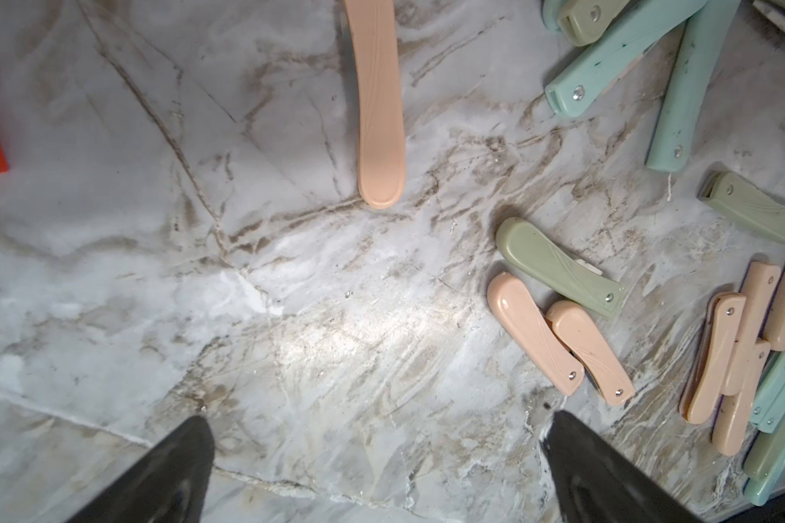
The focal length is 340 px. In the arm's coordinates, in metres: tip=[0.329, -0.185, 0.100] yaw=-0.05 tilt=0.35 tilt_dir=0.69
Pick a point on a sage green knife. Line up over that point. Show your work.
Sage green knife: pixel (525, 247)
Where the gripper would land: (336, 302)
Offset right in the picture ≈ 0.100 m
Offset up in the picture ≈ 0.023 m
Picture right, in the arm's axes = (cos(yaw), sin(yaw)) = (cos(-0.05), sin(-0.05)) = (0.999, -0.050)
Picture up, in the arm's axes = (-sin(yaw), cos(yaw)) = (0.050, 0.999)
Move = offset right × picture right + offset up × picture up = 0.100 × (0.999, -0.050) + 0.023 × (0.050, 0.999) = (0.101, 0.018) m
Goal = tip + move = (0.329, -0.185) + (0.101, 0.018) = (0.430, -0.167) m
Distance to move = √(0.101² + 0.018²) = 0.103 m
Lined up already (within 0.02 m)? 0.103 ≥ 0.02, so no
